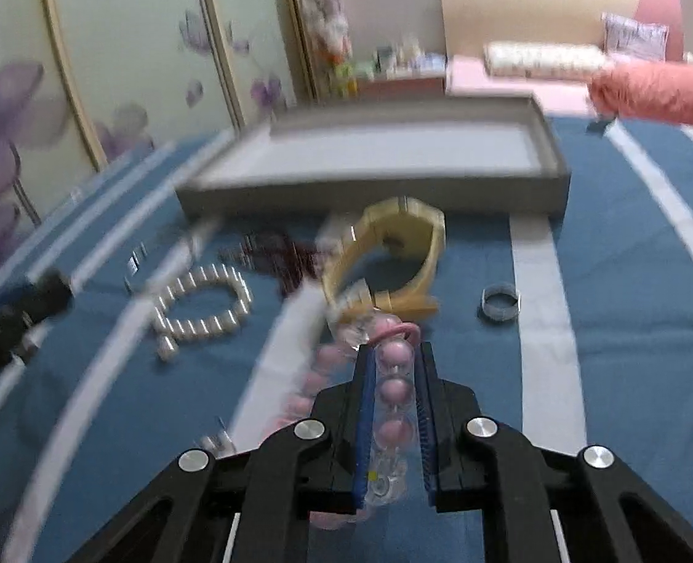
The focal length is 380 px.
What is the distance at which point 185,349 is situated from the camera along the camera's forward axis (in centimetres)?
21.2

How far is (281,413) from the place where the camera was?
0.547ft

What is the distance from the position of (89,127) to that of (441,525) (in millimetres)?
1163

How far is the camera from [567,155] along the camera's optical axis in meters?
0.29

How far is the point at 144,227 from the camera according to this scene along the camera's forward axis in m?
0.35

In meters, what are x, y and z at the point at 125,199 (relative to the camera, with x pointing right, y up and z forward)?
(-0.297, 0.103, 0.435)

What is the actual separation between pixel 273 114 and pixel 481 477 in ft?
1.57

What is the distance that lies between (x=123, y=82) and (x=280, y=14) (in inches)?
48.24

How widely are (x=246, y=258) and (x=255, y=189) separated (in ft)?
0.19

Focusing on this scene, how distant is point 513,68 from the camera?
4.632 feet

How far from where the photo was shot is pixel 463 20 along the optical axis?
164.2cm

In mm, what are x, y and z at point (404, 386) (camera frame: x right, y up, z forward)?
(18, -33, 115)

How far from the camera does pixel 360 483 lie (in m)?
0.07

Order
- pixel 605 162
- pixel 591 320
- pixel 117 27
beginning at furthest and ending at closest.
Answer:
1. pixel 117 27
2. pixel 605 162
3. pixel 591 320

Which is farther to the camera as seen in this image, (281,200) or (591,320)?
(281,200)

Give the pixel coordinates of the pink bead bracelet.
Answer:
[392,390]

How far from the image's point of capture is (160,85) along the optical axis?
1123mm

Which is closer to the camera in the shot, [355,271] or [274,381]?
[274,381]
